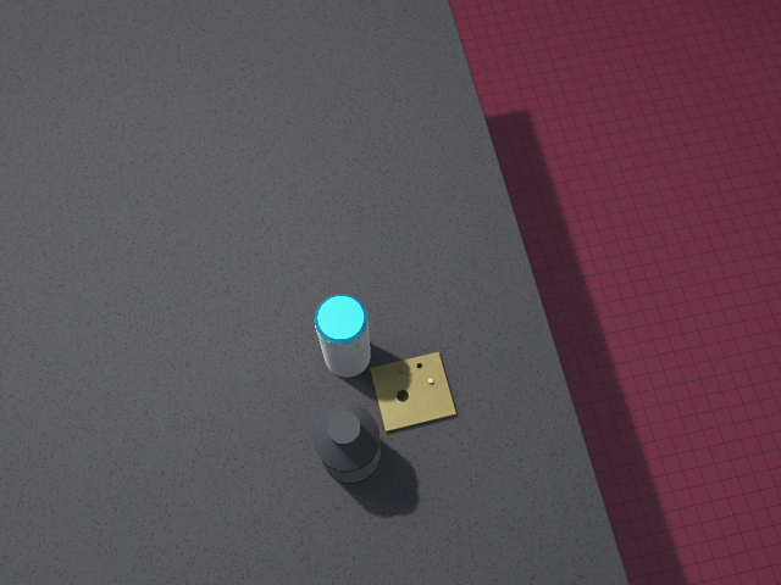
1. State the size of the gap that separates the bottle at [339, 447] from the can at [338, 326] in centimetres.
5.4
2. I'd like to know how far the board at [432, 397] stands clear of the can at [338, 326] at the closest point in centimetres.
0.4
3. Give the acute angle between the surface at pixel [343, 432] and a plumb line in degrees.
90
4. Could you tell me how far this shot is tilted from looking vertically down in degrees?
21
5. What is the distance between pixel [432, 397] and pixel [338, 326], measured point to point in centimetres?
16.5
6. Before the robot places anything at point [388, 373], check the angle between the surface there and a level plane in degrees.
0
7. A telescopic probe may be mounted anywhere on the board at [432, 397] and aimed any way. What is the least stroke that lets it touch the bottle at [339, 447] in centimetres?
1.2
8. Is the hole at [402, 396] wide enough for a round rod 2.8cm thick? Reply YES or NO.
NO
